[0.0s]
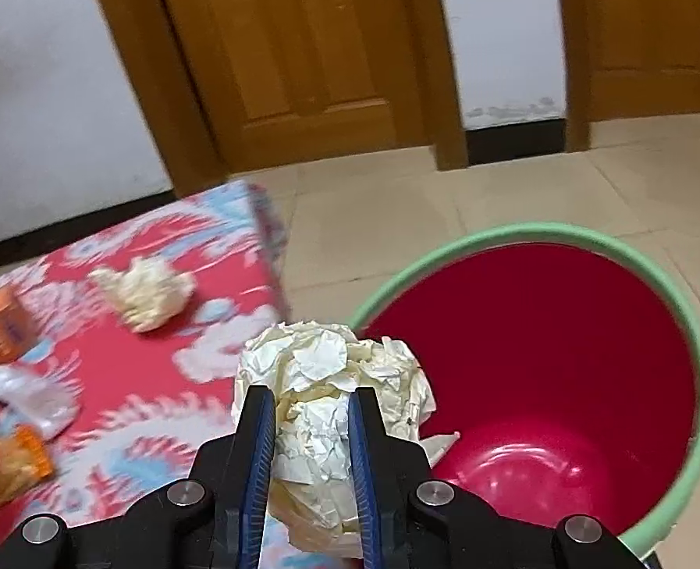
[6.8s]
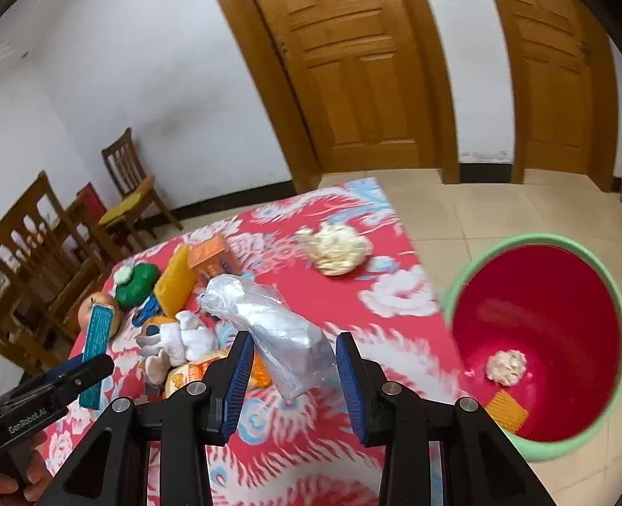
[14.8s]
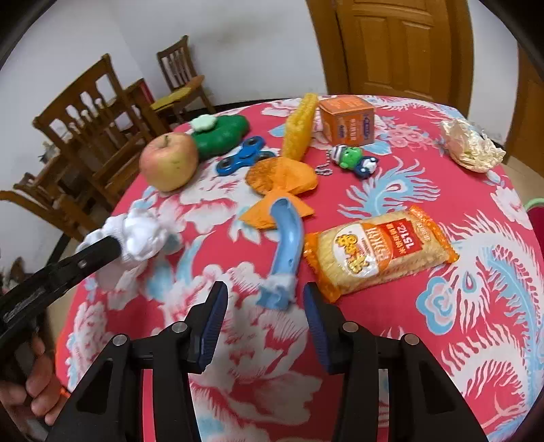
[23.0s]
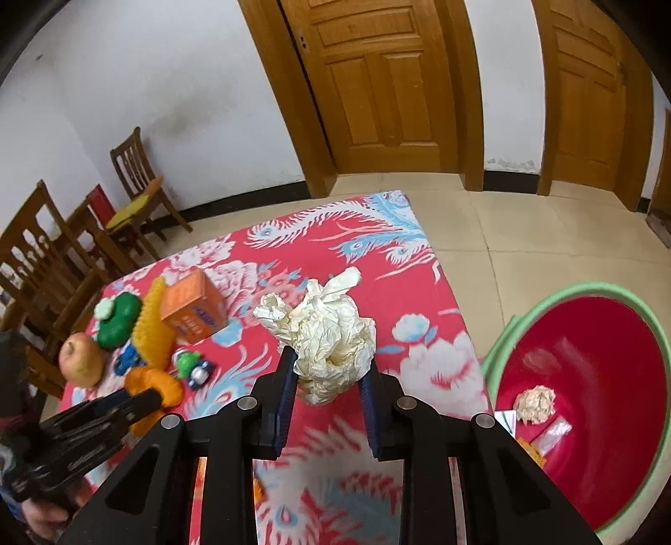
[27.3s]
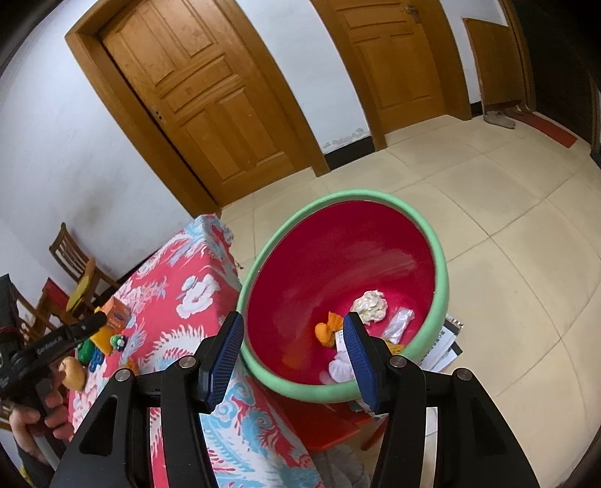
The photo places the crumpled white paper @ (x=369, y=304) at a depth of 41 cm.
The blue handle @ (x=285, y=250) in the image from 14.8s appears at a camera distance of 14 cm.
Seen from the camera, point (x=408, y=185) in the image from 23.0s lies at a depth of 133 cm.
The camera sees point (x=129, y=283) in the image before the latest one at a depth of 36 cm.
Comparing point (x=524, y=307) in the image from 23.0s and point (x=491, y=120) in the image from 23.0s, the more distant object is point (x=491, y=120) in the image from 23.0s.
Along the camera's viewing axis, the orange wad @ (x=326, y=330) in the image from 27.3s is 41 cm out.
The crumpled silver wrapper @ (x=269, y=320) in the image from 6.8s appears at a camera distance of 11 cm.
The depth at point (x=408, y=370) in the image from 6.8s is 16 cm.
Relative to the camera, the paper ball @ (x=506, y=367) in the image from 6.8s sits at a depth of 31 cm.
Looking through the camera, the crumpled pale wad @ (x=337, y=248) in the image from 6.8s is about 24 cm away.
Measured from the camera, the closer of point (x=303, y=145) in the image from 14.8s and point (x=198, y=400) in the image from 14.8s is point (x=198, y=400) in the image from 14.8s.
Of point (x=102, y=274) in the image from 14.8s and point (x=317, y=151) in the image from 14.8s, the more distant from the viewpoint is point (x=317, y=151) in the image from 14.8s.
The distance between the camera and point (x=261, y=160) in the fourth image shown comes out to 134 cm.
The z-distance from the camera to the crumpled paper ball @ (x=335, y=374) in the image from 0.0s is 13 cm.
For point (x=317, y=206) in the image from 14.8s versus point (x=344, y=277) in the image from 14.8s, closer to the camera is point (x=344, y=277) in the image from 14.8s.
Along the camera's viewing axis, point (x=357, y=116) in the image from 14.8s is 17 cm out.
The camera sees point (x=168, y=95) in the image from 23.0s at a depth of 100 cm.
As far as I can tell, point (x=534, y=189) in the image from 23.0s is 101 cm from the camera.
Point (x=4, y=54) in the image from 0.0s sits 118 cm from the camera.
